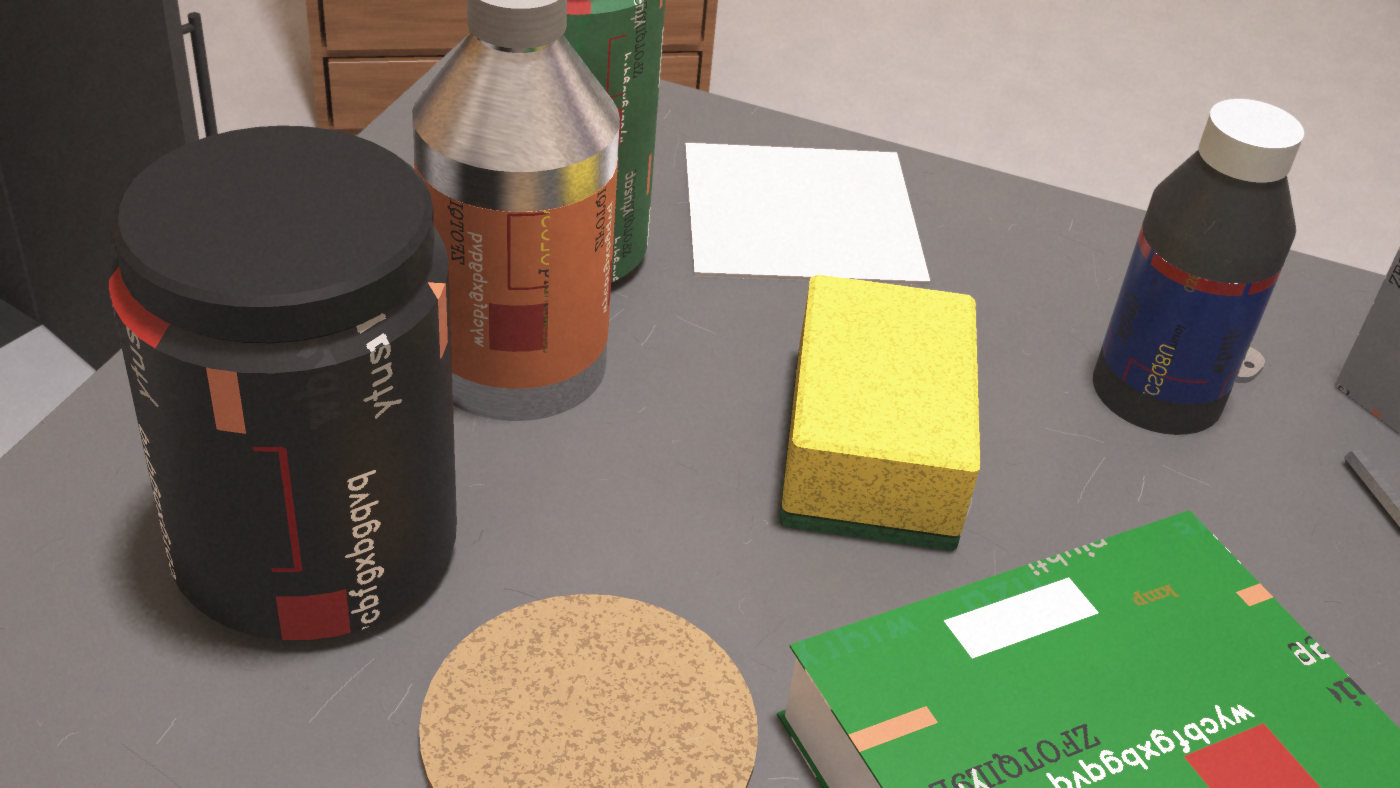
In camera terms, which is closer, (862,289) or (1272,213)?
(1272,213)

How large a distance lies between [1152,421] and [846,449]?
13.9cm

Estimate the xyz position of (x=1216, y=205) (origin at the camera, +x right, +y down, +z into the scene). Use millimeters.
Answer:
(169, -62, 500)

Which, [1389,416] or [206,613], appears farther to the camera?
[1389,416]

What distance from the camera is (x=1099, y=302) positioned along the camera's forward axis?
611 millimetres

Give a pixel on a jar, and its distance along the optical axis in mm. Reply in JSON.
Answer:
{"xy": [290, 376], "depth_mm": 380}

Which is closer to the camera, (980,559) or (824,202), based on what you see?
(980,559)

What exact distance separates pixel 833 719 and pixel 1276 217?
229 mm

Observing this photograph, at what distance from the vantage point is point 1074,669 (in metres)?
0.43

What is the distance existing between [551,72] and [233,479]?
156mm

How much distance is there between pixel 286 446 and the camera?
1.294 feet

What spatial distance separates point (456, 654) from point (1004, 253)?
301mm

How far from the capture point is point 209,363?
1.238 feet

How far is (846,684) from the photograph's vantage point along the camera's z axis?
1.366ft

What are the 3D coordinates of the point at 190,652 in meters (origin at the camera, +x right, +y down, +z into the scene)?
(-0.148, 0.075, 0.446)

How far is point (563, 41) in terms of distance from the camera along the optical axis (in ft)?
1.54

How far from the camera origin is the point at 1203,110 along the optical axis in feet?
8.15

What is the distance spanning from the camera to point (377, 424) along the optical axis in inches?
15.89
